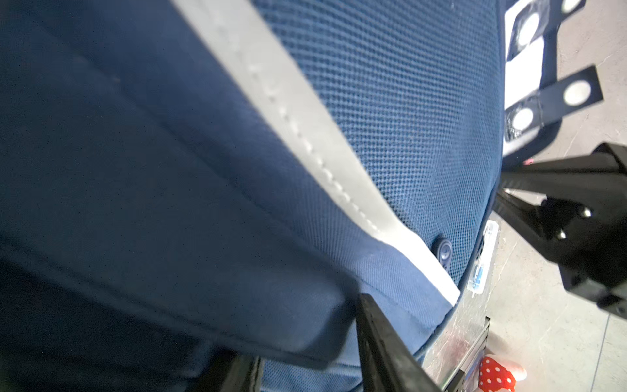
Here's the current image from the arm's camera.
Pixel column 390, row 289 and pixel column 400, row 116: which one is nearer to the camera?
Pixel column 400, row 116.
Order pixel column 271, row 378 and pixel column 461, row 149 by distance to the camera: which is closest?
Pixel column 271, row 378.
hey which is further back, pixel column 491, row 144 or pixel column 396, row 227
Pixel column 491, row 144.
